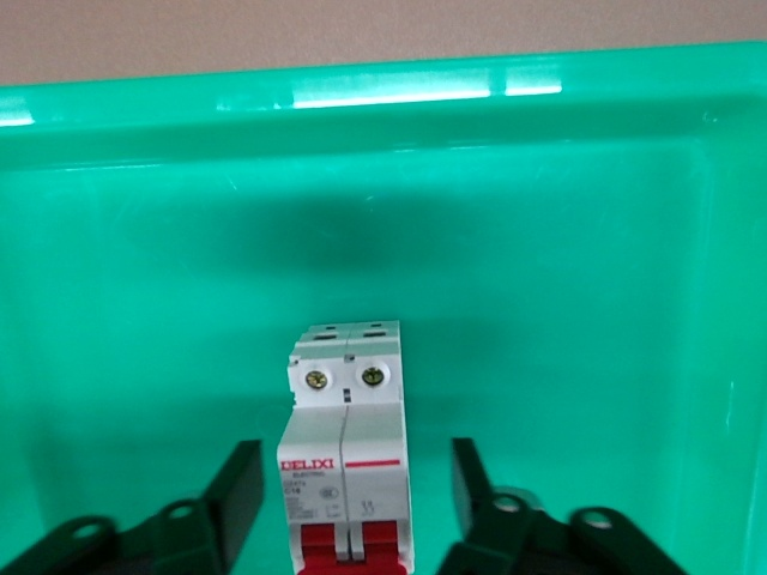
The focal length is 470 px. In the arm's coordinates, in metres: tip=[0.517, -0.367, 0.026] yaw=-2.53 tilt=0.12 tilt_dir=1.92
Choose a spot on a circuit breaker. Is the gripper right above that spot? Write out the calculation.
Circuit breaker: pixel (345, 449)
Spot straight below the gripper: (355, 458)
Offset right in the image ≈ 0.000 m
Offset up in the image ≈ 0.023 m
Image right, in the arm's axes = (cos(yaw), sin(yaw)) = (cos(-2.53), sin(-2.53)) = (-0.819, -0.574)
Image up, in the arm's axes = (-sin(yaw), cos(yaw)) = (0.574, -0.819)
Move = offset right × image right + offset up × image up = 0.000 × (-0.819, -0.574) + 0.023 × (0.574, -0.819) = (0.013, -0.019) m
Target = tip + move = (0.517, -0.367) + (0.013, -0.019) = (0.530, -0.386) m
Length of the move = √(0.013² + (-0.019)²) = 0.023 m
Lined up (within 0.02 m)? 0.023 ≥ 0.02, so no
